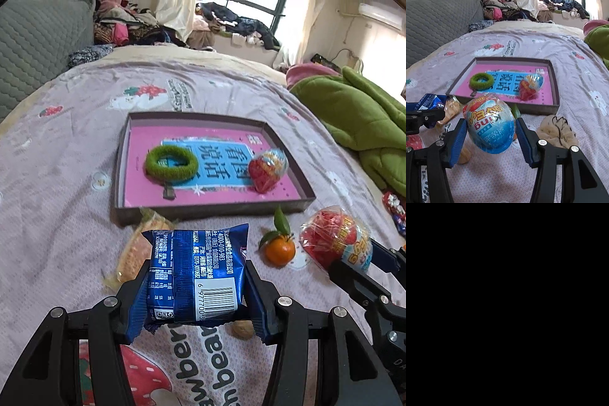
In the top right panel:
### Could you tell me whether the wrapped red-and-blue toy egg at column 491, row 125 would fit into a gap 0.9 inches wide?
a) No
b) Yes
a

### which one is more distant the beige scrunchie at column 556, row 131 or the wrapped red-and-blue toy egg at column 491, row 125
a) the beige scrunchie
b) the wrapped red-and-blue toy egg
a

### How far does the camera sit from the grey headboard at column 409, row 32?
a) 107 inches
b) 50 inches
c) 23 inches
c

